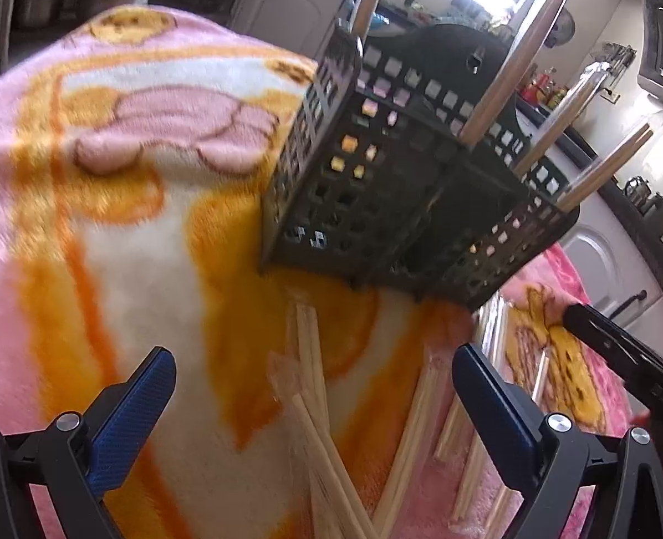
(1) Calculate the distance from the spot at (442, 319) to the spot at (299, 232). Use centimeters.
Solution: About 11.9 cm
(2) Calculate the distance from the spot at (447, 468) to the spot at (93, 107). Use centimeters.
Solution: About 33.1 cm
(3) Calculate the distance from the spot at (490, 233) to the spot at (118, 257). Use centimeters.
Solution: About 20.1 cm
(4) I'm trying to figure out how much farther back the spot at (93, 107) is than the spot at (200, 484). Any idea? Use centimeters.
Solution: About 9.1 cm
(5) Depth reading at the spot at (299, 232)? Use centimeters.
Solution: About 17.1 cm
